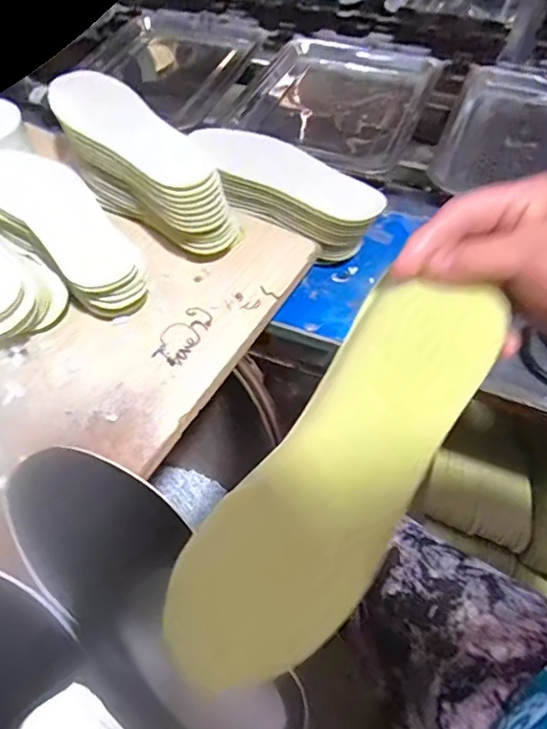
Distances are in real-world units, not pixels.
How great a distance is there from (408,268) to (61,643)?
1.071 feet

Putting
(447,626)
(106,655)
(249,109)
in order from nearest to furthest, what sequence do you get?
(106,655)
(447,626)
(249,109)

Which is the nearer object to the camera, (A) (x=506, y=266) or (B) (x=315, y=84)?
(A) (x=506, y=266)

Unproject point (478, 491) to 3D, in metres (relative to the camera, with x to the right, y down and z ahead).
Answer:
(0.288, 0.179, 0.754)

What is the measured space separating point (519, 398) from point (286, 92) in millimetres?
671

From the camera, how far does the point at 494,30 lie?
1.009m

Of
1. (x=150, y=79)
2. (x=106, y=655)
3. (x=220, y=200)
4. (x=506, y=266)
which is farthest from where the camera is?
(x=150, y=79)

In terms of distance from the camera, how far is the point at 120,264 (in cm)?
51.7

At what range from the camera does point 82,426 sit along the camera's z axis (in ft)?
1.538

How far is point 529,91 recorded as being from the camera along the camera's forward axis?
880 mm

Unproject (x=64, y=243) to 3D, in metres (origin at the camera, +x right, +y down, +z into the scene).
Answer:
(-0.204, -0.119, 0.526)

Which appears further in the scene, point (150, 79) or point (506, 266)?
point (150, 79)

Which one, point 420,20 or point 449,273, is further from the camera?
point 420,20

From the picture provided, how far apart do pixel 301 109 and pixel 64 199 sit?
508 millimetres

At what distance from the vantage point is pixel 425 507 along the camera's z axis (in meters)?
0.793

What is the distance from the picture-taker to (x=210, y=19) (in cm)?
99.9

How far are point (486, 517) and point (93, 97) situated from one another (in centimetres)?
74.0

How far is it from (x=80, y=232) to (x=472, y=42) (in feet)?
3.026

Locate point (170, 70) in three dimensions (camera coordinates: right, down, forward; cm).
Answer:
(-19.5, -55.7, 101.6)

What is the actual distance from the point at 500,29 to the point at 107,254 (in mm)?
904

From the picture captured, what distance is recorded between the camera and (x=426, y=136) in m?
0.911

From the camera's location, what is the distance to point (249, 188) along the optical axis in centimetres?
62.6

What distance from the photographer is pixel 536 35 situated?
3.266 ft
